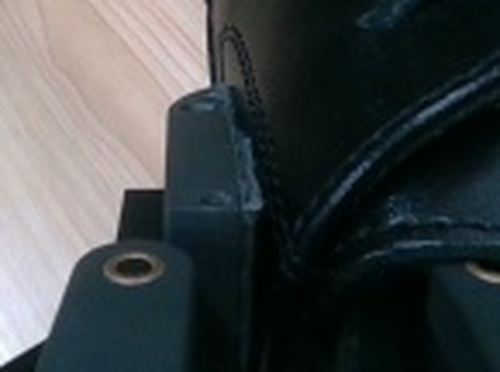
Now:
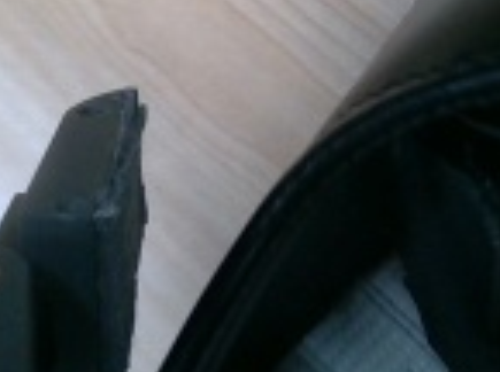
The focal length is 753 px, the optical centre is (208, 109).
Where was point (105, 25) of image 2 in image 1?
[45, 51]
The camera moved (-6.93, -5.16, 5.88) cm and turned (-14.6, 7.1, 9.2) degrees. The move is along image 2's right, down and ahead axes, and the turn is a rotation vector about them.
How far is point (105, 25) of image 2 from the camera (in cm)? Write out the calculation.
In image 1: (45, 51)
Lens distortion: small
With the camera's turn undone = (45, 51) rotated by (14.6, -7.1, -9.2) degrees = (-91, -118)
Shift in x = -91 - 105 = -196 px
Pixels from centre = -91 - 208 = -299 px
Depth = (focal length * move right - pixels from centre * move ahead) / shift = (753 * (-6.93) - (-299) * 5.88) / (-196) = (-5218.29 - (-1758.12)) / (-196) = -3460.17 / (-196) = 17.7 cm
